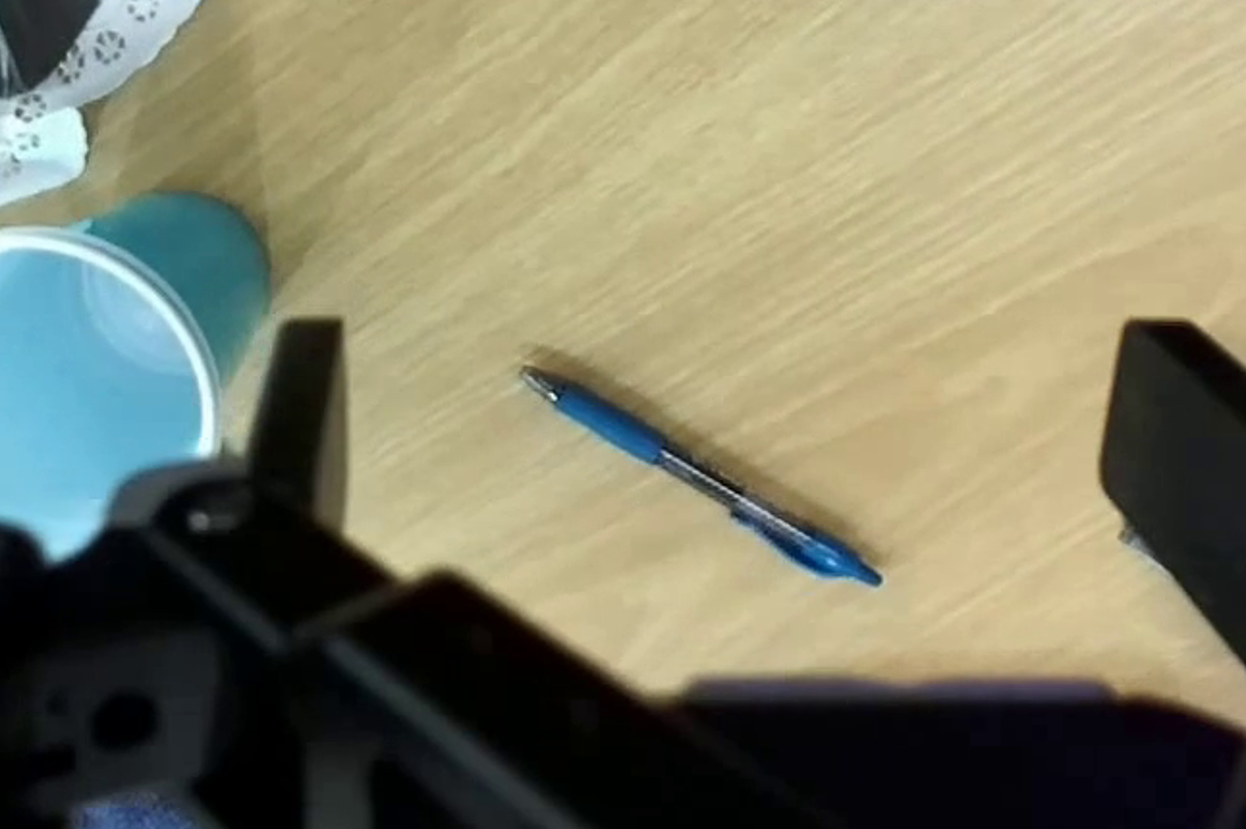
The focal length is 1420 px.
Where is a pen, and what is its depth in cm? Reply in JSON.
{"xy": [612, 425], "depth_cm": 47.7}
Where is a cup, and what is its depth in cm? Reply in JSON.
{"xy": [64, 334], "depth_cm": 46.9}
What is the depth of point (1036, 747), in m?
0.091
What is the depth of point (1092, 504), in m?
0.484
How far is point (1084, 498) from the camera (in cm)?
48.3
